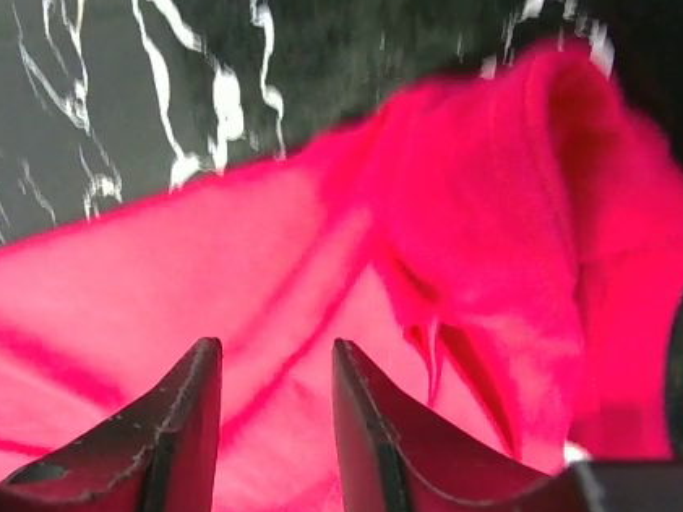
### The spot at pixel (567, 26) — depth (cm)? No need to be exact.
It's roughly 16 centimeters from the lens.

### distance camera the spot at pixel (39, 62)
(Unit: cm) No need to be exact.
I'd say 24 centimeters.

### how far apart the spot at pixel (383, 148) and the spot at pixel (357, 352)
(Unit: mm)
It comes to 62 millimeters.

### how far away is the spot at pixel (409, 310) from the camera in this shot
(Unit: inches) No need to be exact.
It's about 7 inches away.

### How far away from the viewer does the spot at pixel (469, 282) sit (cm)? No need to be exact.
That's 17 centimeters.

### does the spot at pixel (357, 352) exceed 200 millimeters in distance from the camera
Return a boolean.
false

